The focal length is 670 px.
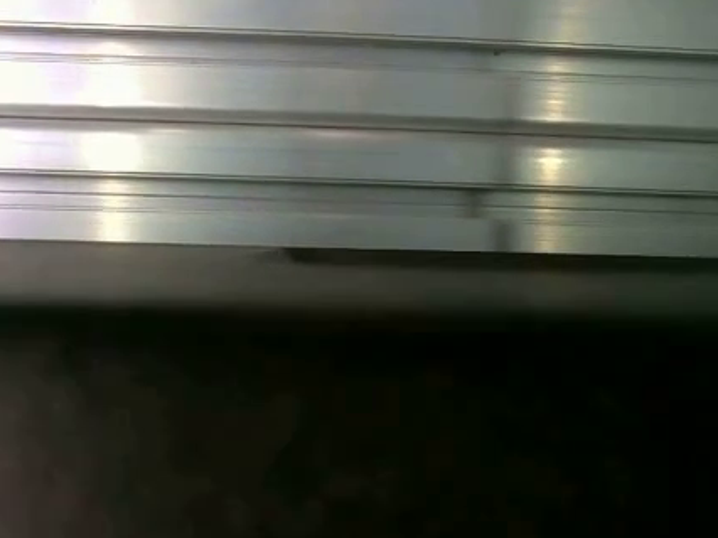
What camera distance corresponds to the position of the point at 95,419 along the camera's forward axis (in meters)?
0.113

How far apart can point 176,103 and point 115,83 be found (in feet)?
0.059

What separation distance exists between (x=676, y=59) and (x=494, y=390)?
131 millimetres

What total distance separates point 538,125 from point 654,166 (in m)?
0.036

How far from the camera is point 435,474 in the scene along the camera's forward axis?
118 mm

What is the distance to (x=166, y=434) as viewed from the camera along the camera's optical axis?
0.373 ft

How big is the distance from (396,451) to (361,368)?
0.016 m

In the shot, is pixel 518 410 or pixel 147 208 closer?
pixel 518 410

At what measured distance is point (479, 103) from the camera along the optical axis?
19.1cm

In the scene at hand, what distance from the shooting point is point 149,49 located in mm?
183

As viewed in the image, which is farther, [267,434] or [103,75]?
[103,75]

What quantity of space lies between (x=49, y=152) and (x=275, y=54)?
0.228 ft

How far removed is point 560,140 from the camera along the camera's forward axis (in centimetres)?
19.4

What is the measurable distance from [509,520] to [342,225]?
95 mm

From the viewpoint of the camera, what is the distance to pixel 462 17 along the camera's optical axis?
0.189m

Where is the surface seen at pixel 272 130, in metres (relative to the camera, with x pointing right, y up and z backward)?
(-0.025, 0.039, -0.188)

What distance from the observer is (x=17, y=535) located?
5.26 inches

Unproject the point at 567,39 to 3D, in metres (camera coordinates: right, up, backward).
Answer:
(0.059, 0.065, -0.192)

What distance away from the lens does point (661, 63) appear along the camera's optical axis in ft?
0.640

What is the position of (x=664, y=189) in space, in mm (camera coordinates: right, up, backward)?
(88, 23, -197)

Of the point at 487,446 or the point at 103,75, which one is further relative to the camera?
the point at 103,75
